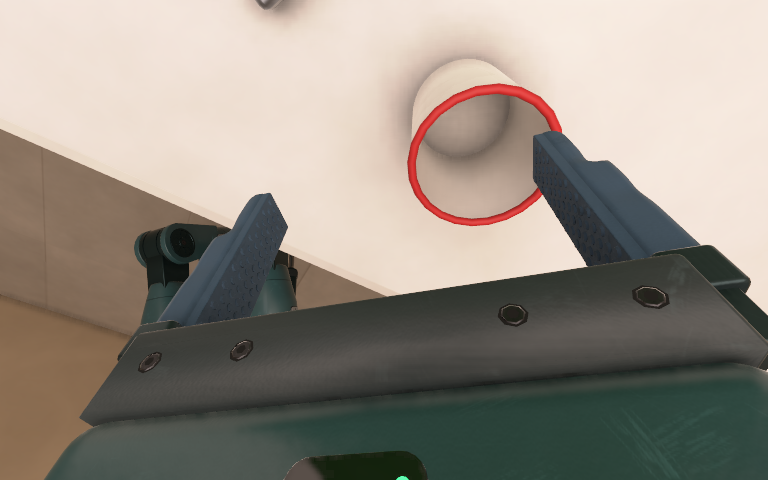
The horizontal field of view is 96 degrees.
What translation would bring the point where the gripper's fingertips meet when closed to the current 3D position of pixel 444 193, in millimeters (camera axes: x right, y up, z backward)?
(44, 15, -139)

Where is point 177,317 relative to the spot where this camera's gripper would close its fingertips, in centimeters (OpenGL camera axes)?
(-6.5, -4.6, 5.1)

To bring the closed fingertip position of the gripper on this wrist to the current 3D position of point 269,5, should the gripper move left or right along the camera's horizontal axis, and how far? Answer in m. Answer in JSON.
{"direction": "left", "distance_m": 0.092}

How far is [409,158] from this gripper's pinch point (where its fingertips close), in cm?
9.2

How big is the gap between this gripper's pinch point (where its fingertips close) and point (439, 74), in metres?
0.174

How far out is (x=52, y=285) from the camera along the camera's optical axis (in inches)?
64.12

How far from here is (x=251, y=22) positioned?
0.944 feet

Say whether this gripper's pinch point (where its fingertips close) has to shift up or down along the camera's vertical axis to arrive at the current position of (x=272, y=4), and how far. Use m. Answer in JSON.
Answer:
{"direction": "up", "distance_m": 0.153}

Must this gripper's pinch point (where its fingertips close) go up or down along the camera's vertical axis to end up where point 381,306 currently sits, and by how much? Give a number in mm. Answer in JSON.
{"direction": "down", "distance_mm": 36}

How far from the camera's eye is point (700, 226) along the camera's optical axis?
395 mm

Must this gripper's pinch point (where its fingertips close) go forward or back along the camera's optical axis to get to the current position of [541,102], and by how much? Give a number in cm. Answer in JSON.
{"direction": "forward", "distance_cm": 6.0}

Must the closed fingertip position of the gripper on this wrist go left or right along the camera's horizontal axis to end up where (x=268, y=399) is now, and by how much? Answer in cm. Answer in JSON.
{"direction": "left", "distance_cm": 2.5}

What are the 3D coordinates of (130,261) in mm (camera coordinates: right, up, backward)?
(-1099, -93, -1515)

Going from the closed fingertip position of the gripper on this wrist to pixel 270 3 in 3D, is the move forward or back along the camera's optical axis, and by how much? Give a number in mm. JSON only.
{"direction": "forward", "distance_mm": 110}

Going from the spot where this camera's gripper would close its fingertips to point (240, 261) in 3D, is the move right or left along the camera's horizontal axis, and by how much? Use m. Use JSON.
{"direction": "left", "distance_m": 0.057}

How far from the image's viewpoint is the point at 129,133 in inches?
13.82

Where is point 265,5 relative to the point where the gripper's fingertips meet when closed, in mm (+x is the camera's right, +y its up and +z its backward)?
(-94, 151, -110)

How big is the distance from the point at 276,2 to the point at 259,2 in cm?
1.2
